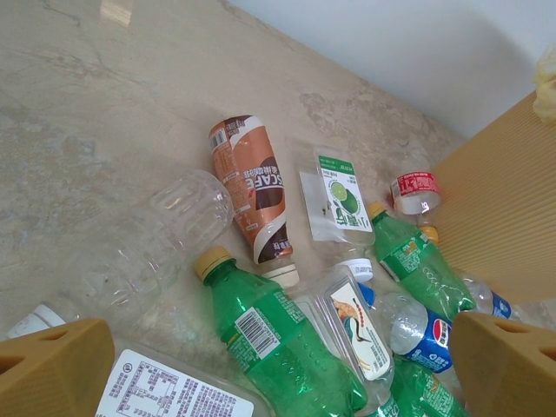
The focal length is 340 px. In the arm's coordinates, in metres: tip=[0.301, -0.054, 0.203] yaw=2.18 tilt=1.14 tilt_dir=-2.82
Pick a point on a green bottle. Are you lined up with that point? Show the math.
Green bottle: at (287, 347)
Going straight down, the gripper lands at: (148, 385)
Gap right in the picture ≈ 0.081 m
Gap up in the picture ≈ 0.025 m
Picture right, in the arm's axes = (cos(yaw), sin(yaw)) = (cos(2.18), sin(2.18)) = (-0.572, 0.820)
Picture up, in the arm's axes = (-sin(yaw), cos(yaw)) = (-0.820, -0.572)
Move = gap right × picture right + gap up × picture up = 0.081 × (-0.572, 0.820) + 0.025 × (-0.820, -0.572) = (-0.067, 0.052) m
Goal = tip + move = (0.301, -0.054) + (-0.067, 0.052) = (0.234, -0.002) m
Distance to move = √((-0.067)² + 0.052²) = 0.085 m
Lined up (within 0.02 m)? 0.085 ≥ 0.02, so no
